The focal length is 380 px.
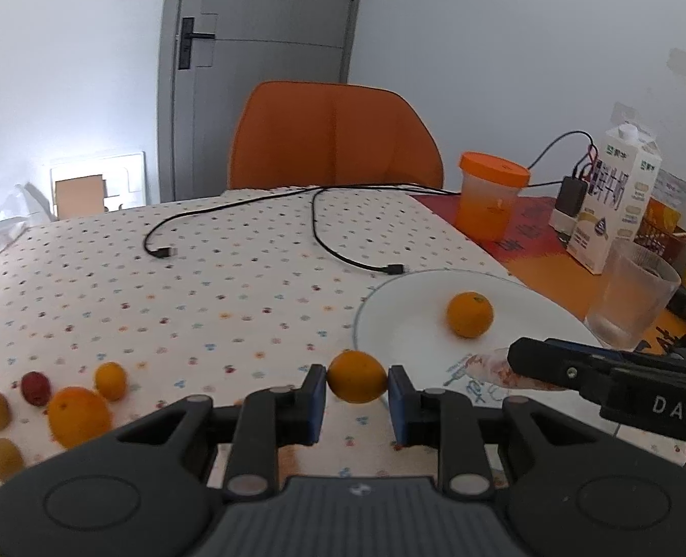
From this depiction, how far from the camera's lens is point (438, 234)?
1.593 feet

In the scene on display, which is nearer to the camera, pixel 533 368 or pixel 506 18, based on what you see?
pixel 533 368

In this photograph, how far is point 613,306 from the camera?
29.7 centimetres

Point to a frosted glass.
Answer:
(631, 296)

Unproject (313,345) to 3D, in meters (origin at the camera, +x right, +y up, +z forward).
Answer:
(-0.023, -0.050, 0.284)

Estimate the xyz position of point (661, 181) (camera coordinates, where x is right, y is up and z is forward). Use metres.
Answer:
(0.620, 0.196, 0.528)

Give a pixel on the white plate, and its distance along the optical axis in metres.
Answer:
[395, 316], 0.285 metres

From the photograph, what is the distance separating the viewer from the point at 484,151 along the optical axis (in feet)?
3.385

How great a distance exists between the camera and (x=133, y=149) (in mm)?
1414

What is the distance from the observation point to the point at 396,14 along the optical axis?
124.4 centimetres

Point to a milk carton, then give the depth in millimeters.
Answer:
(613, 194), 411 millimeters

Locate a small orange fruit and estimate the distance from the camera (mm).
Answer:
(356,378), 142 mm

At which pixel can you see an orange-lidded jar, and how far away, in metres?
(491,194), 0.465 metres

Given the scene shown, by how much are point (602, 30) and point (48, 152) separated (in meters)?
1.991

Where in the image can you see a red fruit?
[36, 387]

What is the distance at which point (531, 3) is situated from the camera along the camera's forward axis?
2.388 ft

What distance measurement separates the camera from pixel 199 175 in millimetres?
1606

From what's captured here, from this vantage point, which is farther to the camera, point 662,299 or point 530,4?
point 530,4

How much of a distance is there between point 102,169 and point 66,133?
9.84 inches

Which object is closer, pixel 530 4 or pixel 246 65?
pixel 530 4

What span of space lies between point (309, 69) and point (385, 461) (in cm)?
175.0

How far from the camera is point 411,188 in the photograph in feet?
2.219

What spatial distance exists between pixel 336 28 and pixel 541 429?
6.133ft
